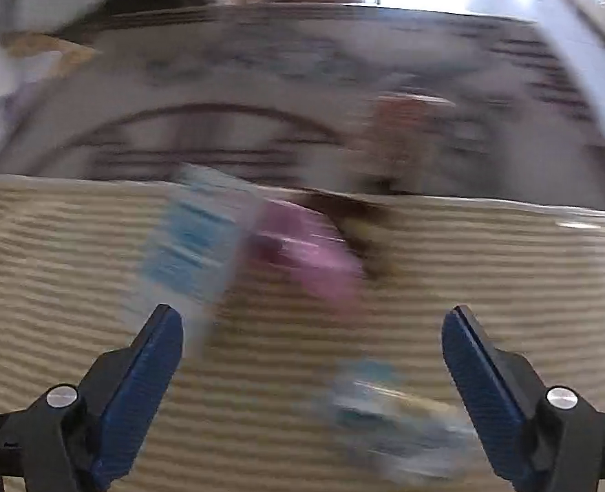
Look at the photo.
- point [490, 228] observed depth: 0.32 m.
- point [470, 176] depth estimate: 0.35 m.
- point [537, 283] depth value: 0.29 m.
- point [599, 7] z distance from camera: 1.85 m.
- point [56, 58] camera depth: 0.46 m.
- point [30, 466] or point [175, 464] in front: Point [30, 466].
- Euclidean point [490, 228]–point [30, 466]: 0.33 m.
